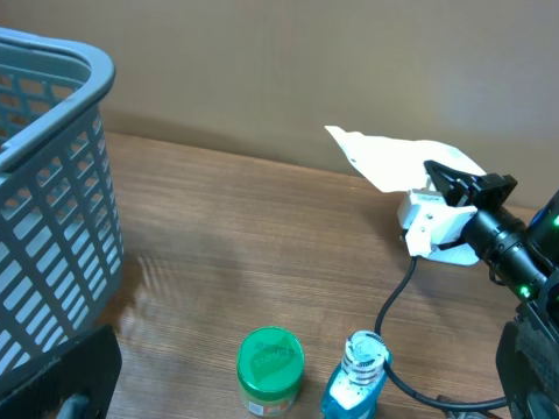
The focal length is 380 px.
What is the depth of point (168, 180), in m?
0.637
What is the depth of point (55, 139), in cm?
26.8
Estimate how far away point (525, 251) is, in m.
0.371
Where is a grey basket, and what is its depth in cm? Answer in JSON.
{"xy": [32, 250], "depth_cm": 29.8}
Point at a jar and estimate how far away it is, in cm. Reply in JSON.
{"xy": [269, 354], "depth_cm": 36.7}
